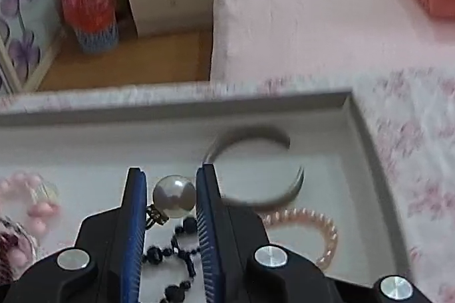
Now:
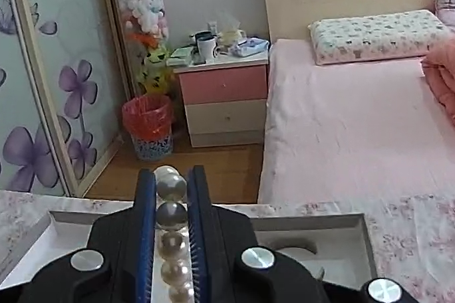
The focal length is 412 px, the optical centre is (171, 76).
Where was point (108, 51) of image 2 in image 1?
out of view
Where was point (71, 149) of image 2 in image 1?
[12, 51]
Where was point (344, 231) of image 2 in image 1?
[324, 115]
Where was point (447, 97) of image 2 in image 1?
out of view
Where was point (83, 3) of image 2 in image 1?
out of view
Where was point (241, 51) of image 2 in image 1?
out of view
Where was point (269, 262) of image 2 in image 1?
on the gripper
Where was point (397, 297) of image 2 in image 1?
on the gripper
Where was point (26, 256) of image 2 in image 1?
out of view
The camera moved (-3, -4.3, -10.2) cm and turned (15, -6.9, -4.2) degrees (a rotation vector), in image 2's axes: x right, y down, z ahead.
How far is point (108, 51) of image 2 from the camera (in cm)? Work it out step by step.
Same point in image 1: out of view, so can't triangulate
Depth ≈ 230.6 cm
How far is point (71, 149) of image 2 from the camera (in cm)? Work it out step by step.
Same point in image 1: (12, 51)
Lens distortion: too large to triangulate
Depth ≈ 182.5 cm
